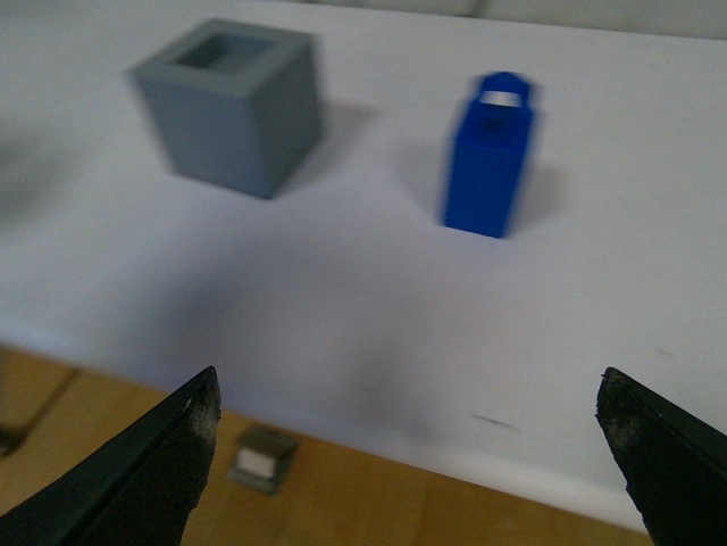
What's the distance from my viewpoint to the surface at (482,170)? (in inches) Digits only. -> 10.4
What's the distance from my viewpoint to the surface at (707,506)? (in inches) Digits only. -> 2.8
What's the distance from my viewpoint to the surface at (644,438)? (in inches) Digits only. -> 3.3
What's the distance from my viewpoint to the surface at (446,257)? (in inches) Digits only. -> 11.8
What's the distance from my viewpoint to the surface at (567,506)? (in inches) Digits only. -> 8.0
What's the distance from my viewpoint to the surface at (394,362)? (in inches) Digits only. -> 9.8
